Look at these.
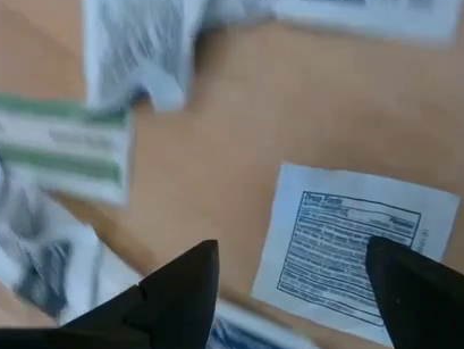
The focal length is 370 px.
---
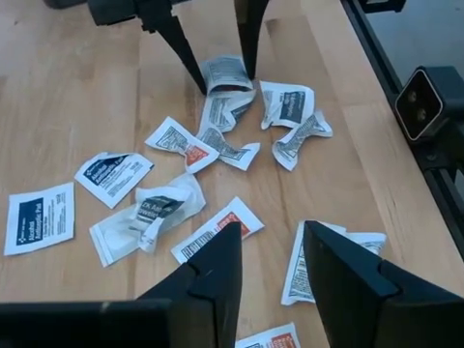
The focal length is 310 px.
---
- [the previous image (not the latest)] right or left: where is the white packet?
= right
